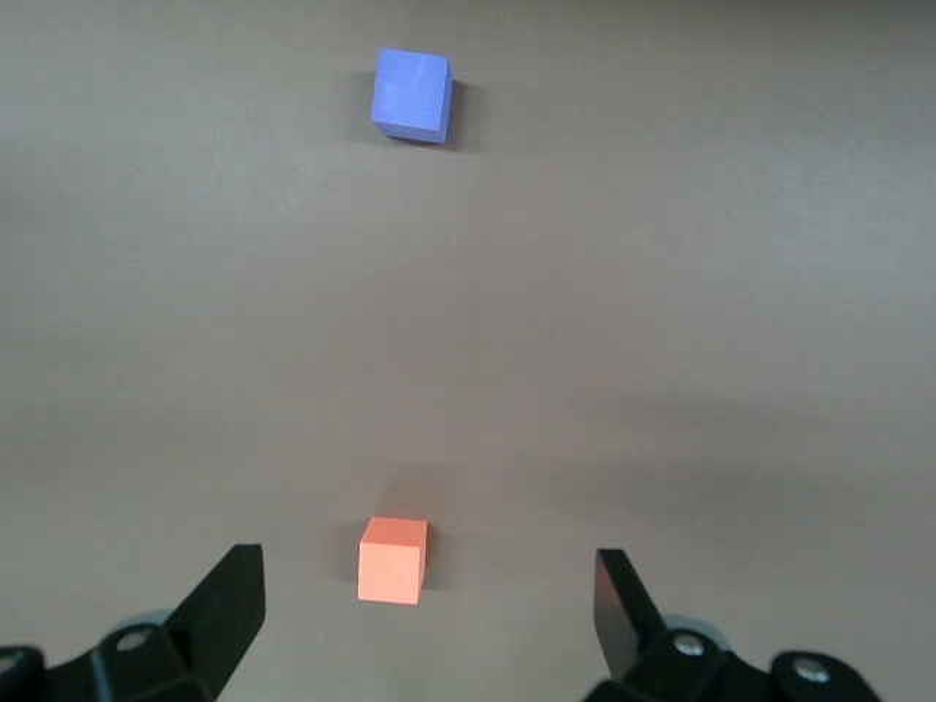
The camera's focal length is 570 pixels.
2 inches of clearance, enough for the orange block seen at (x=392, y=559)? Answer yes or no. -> no
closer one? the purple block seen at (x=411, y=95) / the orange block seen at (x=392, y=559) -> purple block
